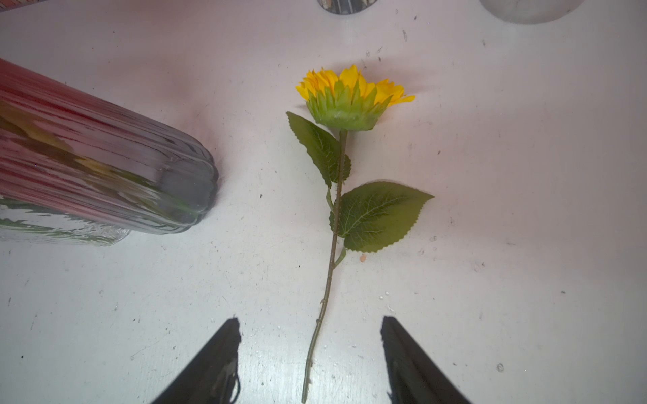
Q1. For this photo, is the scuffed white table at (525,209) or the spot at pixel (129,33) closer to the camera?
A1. scuffed white table at (525,209)

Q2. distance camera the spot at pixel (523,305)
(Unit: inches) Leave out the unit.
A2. 7

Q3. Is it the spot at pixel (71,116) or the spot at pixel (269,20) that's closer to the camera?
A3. spot at pixel (71,116)

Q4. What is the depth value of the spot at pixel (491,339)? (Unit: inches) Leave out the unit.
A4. 7

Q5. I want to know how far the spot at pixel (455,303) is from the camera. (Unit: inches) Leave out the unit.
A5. 8

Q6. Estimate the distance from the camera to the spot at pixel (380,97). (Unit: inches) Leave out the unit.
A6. 7

